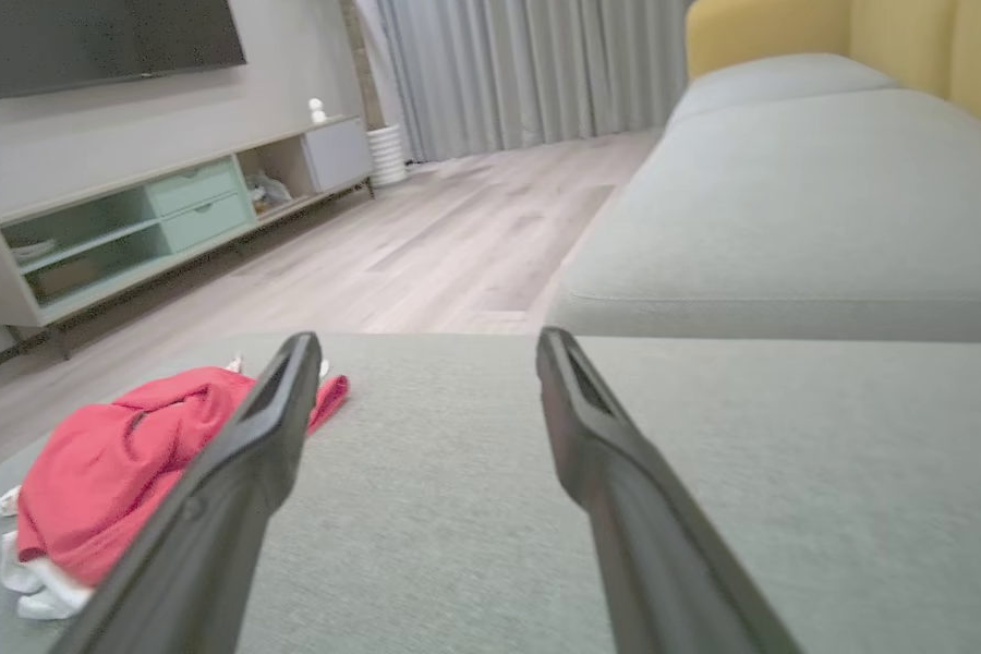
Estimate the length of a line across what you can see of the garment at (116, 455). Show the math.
True size ≈ 14.7 cm
Edges: (36, 559), (180, 374)
Size in pixels = √((180 - 36)² + (559 - 374)²) = 234 px
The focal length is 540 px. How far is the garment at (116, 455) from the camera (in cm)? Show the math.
Depth = focal length × true size / size in pixels = 540 × 14.7 / 234 = 33.9 cm
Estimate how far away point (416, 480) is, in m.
0.302
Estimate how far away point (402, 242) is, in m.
2.197
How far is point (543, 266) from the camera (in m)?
1.590
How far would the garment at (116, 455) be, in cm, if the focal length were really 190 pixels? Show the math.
Depth = focal length × true size / size in pixels = 190 × 14.7 / 234 = 11.9 cm
